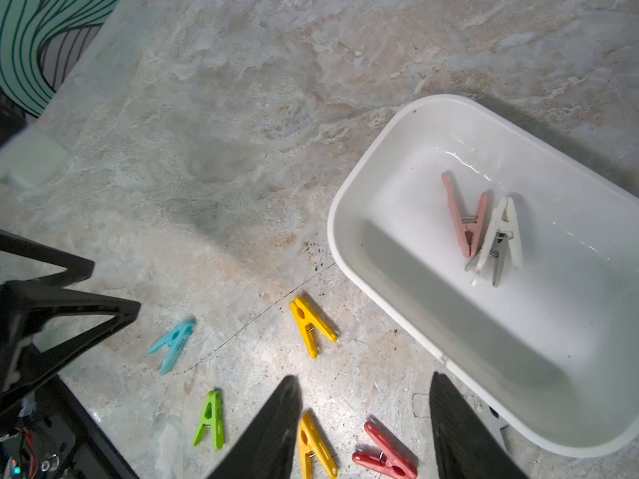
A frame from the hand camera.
Query: To make space for a caption beside the lime-green clothespin seen at <212, 410>, away from the white clothespin seen at <502, 225>, should the image be padded on the left or right edge? Answer in JSON.
Result: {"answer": "left"}
Query: If the photo is cropped starting at the upper edge, would the lime-green clothespin seen at <212, 410> be removed before the white clothespin seen at <502, 225>? Answer in JSON.
Result: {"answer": "no"}
Query: If this photo were rotated 180 degrees, would the white clothespin seen at <502, 225> end up to the right or left of the orange-yellow clothespin seen at <308, 320>? Answer in JSON.
Result: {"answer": "left"}
Query: Which is nearer the left edge of the frame, the lime-green clothespin seen at <212, 410> or the pink clothespin seen at <390, 463>? Answer in JSON.
Result: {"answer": "the lime-green clothespin"}
